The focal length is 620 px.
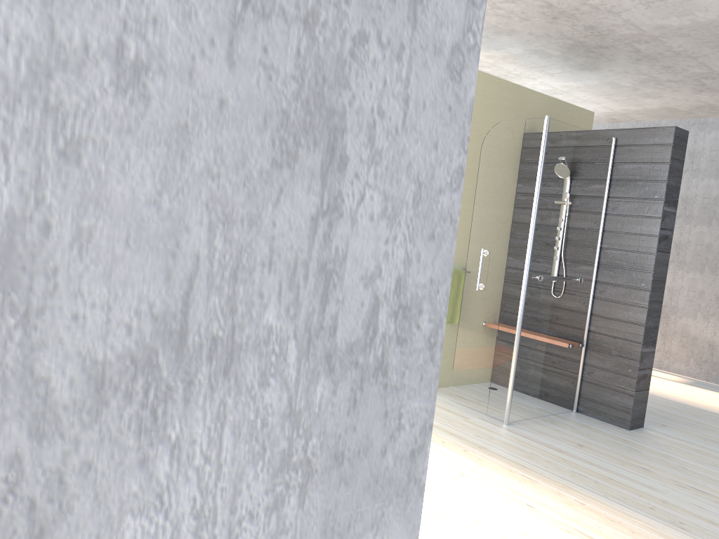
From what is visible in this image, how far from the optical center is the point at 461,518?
2769 millimetres

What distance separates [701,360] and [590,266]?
9.63 feet

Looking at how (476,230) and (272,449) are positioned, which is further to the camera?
(476,230)

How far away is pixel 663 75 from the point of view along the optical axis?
5.26m

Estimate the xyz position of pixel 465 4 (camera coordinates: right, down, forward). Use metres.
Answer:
(0.05, -0.12, 0.27)

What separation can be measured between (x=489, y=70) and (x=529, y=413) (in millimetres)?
3159

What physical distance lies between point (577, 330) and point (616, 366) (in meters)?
0.36

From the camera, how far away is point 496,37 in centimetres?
476

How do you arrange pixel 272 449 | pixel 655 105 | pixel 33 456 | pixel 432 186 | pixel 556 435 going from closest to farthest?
pixel 33 456, pixel 272 449, pixel 432 186, pixel 556 435, pixel 655 105

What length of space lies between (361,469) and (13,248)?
17 cm

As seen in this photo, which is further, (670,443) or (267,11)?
(670,443)

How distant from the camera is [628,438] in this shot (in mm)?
4238

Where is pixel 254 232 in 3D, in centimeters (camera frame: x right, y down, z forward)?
(-4, -1, 22)

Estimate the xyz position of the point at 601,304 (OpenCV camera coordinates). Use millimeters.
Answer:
(1795, 263, 4622)

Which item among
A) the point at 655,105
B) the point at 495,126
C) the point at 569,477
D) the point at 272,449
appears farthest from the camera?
the point at 655,105

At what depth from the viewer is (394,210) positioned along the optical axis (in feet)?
0.87

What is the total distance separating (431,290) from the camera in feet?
0.93

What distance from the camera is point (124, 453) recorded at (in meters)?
0.21

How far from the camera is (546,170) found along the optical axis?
411 centimetres

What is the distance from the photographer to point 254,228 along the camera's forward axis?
224mm

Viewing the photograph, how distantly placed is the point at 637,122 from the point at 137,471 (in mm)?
7962

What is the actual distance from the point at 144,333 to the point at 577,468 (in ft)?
12.4
